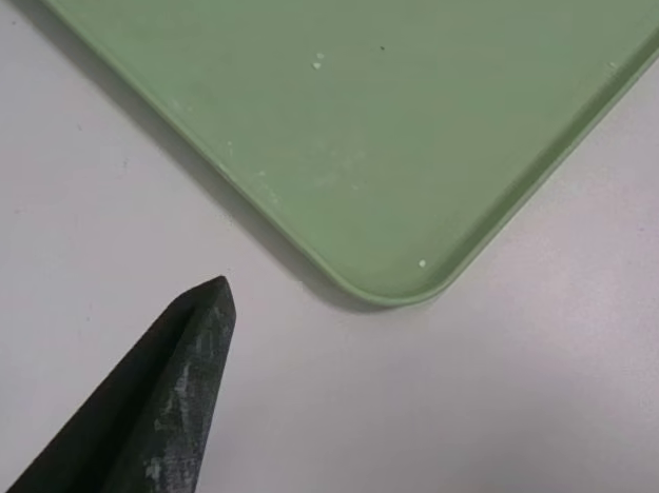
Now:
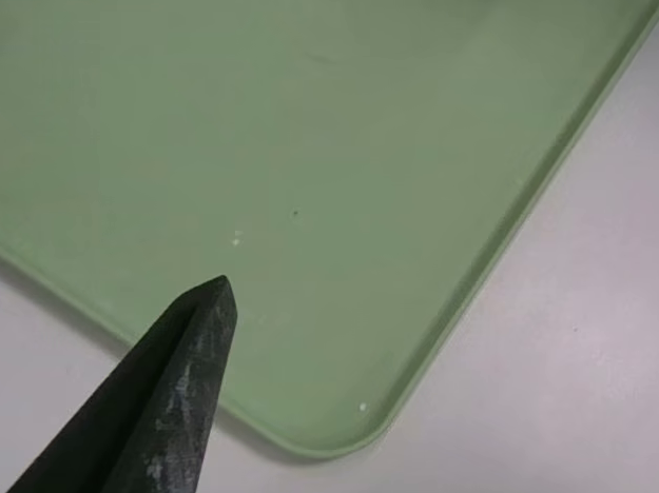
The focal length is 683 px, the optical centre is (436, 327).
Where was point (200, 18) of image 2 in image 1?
out of view
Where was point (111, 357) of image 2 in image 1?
[171, 162]
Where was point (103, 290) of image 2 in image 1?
[172, 88]
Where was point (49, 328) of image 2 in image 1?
[109, 118]
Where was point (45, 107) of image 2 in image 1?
out of view
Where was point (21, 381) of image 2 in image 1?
[74, 169]
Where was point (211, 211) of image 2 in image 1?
[295, 28]
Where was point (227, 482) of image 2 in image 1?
[273, 317]
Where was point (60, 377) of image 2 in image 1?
[115, 172]
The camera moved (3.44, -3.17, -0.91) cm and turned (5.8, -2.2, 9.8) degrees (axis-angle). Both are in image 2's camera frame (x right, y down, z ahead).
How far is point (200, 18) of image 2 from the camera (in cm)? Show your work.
In image 1: out of view, so can't triangulate
Depth by eye ≈ 31.5 cm
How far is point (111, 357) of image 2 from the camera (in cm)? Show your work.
In image 1: (171, 162)
Lens distortion: small
With the camera's turn undone = (171, 162) rotated by (-5.8, 2.2, -9.8) degrees = (187, 279)
Disparity in y = 279 - 357 = -78 px
Pixels from centre = 279 - 327 = -48 px
Depth = (focal length · move down - pixels from centre · move ahead) / disparity = (683 · (-3.17) - (-48) · (-0.91)) / (-78) = (-2165.11 - 43.68) / (-78) = -2208.79 / (-78) = 28.3 cm
